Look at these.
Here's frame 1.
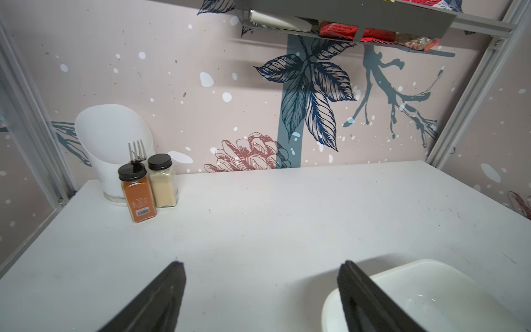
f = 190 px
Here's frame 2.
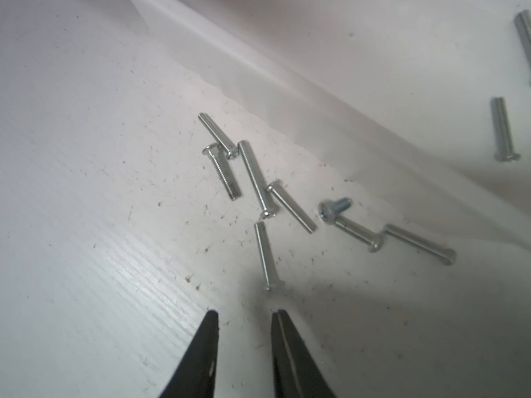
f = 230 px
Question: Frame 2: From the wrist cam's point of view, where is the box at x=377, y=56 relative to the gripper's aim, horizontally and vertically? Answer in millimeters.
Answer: right 79 millimeters, up 92 millimeters

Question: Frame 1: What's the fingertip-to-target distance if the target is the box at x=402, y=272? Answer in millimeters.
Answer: around 301 millimeters

